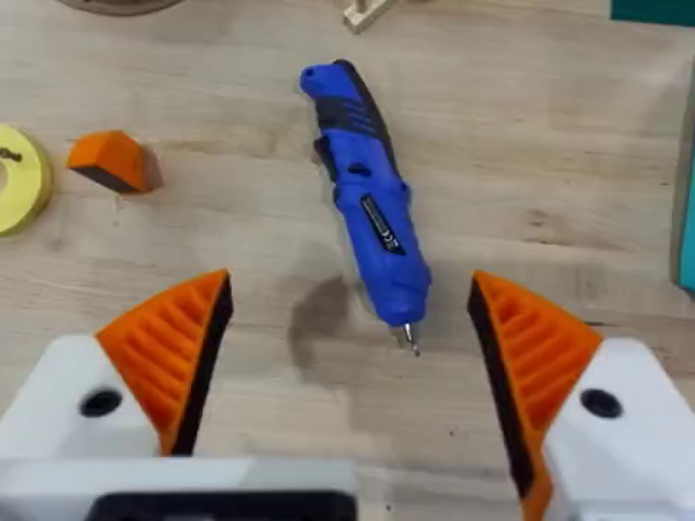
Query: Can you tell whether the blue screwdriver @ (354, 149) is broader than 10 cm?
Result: nope
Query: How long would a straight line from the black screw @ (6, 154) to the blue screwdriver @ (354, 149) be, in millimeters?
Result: 261 mm
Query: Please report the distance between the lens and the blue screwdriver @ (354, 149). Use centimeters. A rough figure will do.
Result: 38 cm
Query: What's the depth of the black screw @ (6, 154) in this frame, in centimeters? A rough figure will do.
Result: 40 cm
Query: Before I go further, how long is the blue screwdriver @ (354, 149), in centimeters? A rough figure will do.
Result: 20 cm
